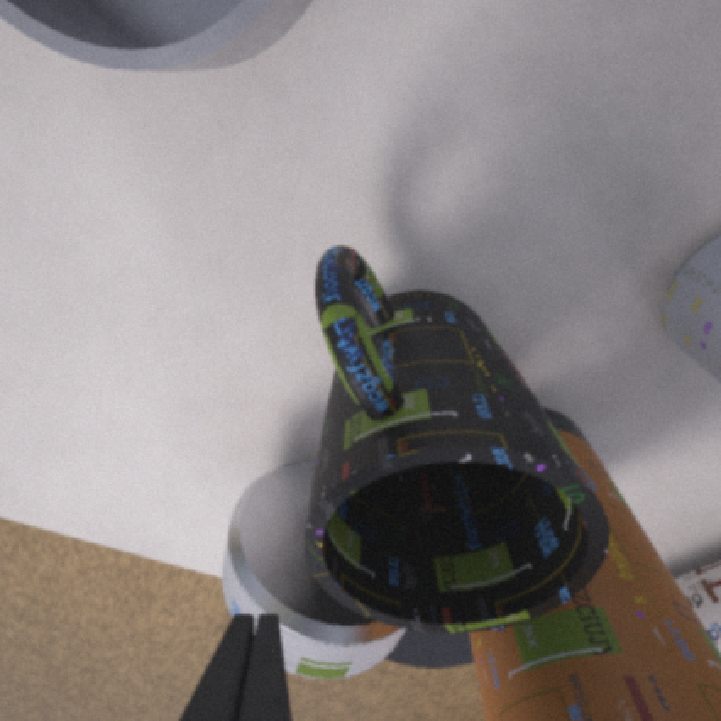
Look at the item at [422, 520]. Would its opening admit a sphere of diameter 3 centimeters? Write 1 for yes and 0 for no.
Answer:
1
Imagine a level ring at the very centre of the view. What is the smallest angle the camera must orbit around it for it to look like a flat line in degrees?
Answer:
59
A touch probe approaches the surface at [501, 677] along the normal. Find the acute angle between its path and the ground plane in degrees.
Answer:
0
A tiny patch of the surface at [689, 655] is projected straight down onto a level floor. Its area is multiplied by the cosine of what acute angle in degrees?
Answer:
89
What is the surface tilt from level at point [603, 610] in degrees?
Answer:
90
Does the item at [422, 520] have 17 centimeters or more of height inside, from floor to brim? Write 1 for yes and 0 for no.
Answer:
0
